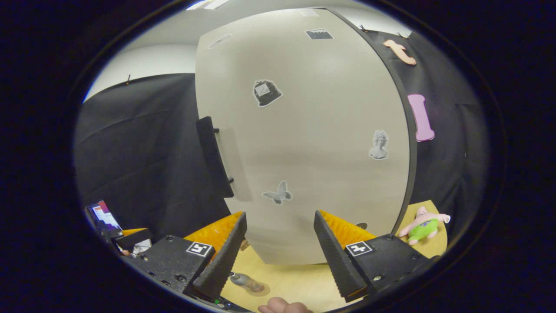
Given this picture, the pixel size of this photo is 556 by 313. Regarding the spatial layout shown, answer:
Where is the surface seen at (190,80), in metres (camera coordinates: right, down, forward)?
(-0.737, -0.757, 0.809)

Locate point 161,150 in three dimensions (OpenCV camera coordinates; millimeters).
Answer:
(-956, -87, 834)

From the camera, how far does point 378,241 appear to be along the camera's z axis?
0.062 metres

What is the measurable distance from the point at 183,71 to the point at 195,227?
1.623m

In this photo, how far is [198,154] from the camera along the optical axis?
0.832 meters

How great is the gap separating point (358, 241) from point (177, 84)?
4.807ft

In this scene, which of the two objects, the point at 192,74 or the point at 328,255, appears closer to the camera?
the point at 328,255

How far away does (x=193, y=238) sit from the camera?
8.0 centimetres

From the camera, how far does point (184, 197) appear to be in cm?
85.5

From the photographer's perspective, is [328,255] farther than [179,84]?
No

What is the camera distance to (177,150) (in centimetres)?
83.9

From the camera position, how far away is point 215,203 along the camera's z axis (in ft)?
2.731

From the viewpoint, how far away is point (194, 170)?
836 millimetres

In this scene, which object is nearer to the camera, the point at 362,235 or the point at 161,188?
the point at 362,235

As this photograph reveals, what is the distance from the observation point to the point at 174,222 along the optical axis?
0.792 m

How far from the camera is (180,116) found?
0.830 meters

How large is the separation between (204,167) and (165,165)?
1.338 ft

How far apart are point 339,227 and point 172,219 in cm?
123.9

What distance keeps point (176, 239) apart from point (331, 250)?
11.8cm

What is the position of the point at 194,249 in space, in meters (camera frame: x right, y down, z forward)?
(-0.055, 0.067, 0.060)

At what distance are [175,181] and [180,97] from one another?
0.766 m
